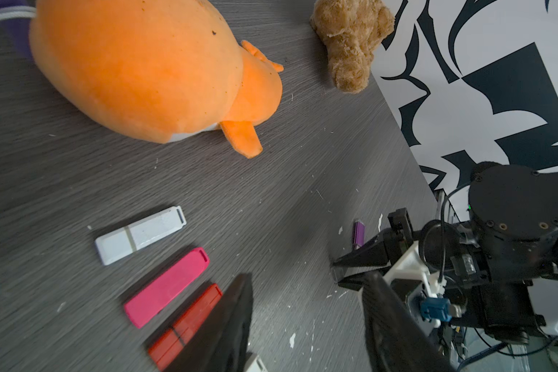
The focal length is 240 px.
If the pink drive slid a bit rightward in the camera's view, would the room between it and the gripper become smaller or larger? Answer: smaller
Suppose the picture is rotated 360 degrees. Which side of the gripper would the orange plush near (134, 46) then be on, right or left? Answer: left
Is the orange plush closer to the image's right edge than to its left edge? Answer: no
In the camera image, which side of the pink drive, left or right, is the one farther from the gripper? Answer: left
